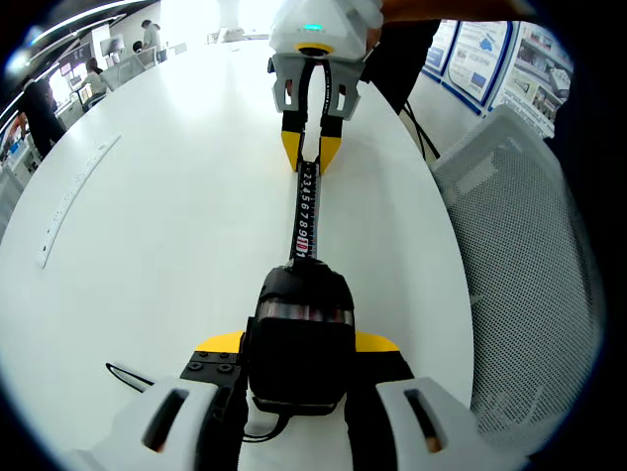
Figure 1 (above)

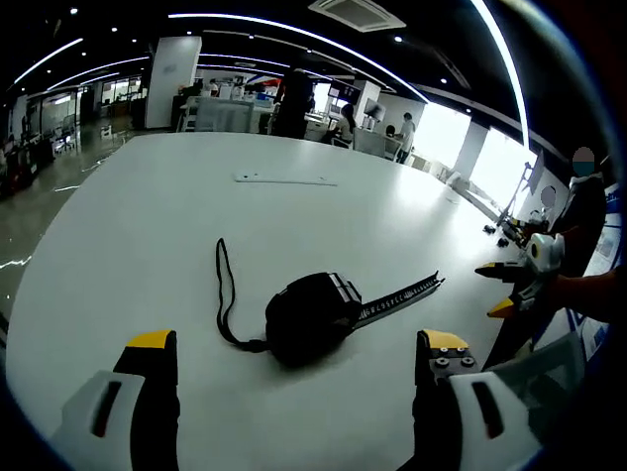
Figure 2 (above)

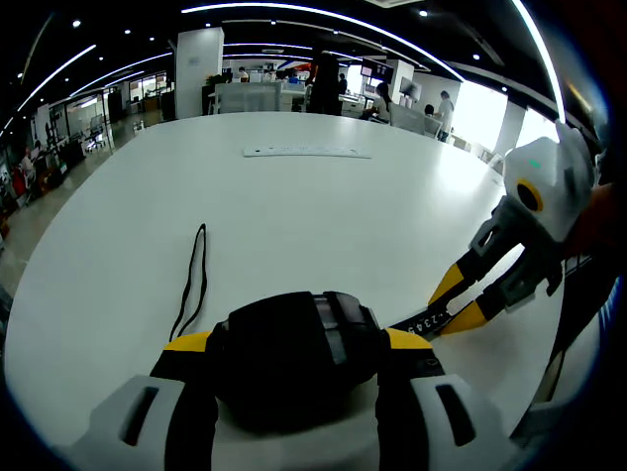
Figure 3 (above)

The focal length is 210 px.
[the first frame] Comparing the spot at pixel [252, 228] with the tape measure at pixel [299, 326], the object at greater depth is the spot at pixel [252, 228].
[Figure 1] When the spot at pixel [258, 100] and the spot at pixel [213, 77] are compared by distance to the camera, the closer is the spot at pixel [258, 100].
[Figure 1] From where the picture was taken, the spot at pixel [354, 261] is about 184 millimetres away.
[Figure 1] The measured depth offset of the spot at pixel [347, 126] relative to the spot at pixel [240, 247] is 137 millimetres.
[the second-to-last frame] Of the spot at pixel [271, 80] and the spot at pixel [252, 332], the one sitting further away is the spot at pixel [271, 80].
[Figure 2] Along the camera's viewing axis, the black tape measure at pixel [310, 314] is 149 millimetres out.
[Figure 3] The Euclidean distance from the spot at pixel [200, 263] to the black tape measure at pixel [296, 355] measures 156 millimetres.
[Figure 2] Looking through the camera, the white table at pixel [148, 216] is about 273 millimetres away.
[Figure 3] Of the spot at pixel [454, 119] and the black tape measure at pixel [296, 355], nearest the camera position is the black tape measure at pixel [296, 355].
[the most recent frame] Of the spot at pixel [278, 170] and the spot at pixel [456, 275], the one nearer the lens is the spot at pixel [456, 275].
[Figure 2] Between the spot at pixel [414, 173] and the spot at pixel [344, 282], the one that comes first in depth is the spot at pixel [344, 282].
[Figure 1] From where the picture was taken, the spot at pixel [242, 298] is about 152 millimetres away.
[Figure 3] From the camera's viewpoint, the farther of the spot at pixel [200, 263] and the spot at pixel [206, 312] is the spot at pixel [200, 263].
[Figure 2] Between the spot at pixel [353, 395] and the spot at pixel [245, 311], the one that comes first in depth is the spot at pixel [353, 395].
